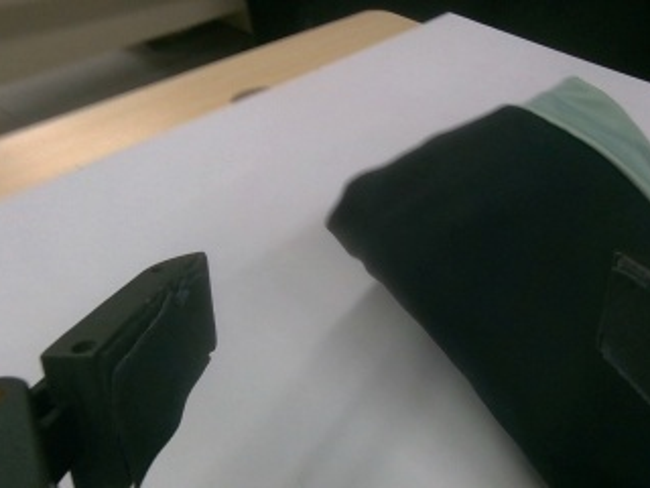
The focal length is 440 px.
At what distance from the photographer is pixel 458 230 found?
0.175m

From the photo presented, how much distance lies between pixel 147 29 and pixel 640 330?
1598mm

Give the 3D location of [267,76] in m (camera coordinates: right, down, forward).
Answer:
(-0.051, -0.151, 0.399)

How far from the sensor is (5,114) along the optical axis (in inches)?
58.71

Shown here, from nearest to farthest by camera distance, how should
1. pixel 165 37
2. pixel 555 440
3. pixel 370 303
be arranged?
pixel 555 440 < pixel 370 303 < pixel 165 37

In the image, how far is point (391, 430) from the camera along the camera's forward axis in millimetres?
164

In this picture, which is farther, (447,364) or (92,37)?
(92,37)

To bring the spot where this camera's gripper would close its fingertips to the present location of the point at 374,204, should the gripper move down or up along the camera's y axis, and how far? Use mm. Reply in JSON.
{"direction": "up", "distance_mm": 23}

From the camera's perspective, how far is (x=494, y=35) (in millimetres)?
429

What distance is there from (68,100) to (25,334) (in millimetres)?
1657

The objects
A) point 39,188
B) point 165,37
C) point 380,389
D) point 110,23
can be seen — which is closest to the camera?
point 380,389

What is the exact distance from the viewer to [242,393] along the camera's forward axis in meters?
0.174

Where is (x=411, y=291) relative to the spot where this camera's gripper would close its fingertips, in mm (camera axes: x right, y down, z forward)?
(15, 12, 59)

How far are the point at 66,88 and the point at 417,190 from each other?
1805 mm

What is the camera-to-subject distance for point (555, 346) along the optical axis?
16.1 centimetres

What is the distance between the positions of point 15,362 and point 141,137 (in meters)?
0.195

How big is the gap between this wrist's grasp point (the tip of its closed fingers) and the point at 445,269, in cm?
6.6

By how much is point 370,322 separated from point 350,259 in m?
0.038

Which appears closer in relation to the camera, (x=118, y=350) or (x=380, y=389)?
(x=118, y=350)

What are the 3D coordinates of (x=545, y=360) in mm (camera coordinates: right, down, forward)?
(83, 44, 159)

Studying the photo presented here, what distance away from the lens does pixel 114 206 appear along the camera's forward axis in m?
0.245

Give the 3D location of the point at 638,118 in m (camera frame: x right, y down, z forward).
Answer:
(0.247, -0.098, 0.325)

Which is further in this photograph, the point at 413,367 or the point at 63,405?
the point at 413,367

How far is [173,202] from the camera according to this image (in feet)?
0.816

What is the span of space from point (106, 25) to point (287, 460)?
4.845 feet

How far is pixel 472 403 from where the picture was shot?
17.1 cm

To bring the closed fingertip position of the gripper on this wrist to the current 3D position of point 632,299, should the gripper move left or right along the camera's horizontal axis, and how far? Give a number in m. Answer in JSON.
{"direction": "right", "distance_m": 0.039}
